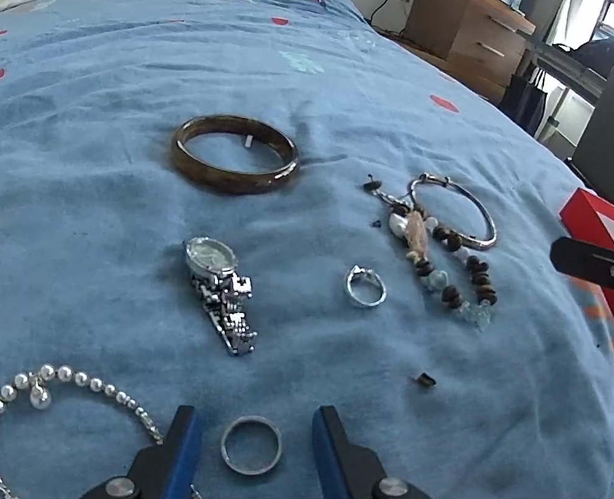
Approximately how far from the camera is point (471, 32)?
144.0 cm

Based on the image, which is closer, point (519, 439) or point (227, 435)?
point (227, 435)

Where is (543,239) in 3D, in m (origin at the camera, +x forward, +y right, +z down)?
(0.267, 0.194, -0.017)

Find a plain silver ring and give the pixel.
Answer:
(251,445)

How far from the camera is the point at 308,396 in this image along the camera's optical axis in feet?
0.412

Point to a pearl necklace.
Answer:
[40,398]

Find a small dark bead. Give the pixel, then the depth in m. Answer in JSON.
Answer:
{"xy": [424, 379], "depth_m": 0.140}

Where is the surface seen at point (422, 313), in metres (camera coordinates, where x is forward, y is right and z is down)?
(0.165, 0.053, 0.027)

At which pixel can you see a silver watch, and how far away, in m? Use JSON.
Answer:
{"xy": [223, 291], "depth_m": 0.146}

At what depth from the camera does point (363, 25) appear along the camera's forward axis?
1.065 meters

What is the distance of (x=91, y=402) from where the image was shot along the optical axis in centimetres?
10.1

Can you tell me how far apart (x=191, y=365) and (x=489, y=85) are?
205.3 cm

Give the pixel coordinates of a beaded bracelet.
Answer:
[447,267]

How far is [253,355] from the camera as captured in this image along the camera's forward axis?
0.436 ft

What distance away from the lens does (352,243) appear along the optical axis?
7.15 inches

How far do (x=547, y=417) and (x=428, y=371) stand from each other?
0.239 ft

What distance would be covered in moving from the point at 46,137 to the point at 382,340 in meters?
0.223

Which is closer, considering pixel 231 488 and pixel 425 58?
pixel 231 488

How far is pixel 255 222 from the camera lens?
178 mm

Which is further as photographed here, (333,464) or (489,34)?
(489,34)

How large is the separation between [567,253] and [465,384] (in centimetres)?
8.8

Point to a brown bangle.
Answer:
(234, 153)

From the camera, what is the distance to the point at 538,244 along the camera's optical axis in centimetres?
25.5
